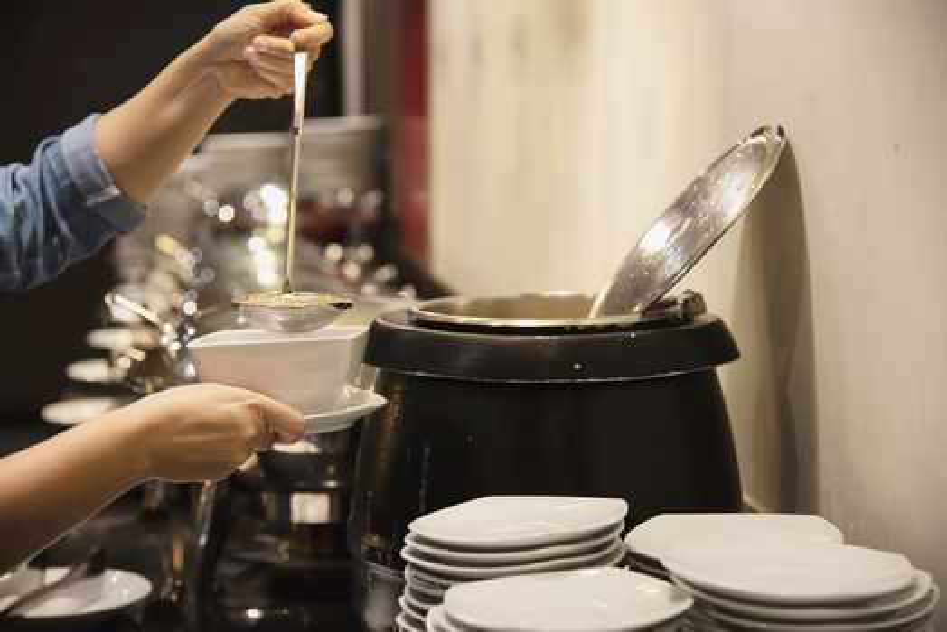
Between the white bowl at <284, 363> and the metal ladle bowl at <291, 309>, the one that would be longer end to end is the white bowl.
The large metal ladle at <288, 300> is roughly 0.09 m across.
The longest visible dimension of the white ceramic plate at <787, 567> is 0.16 m.
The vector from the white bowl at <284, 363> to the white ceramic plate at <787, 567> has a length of 0.40 m.
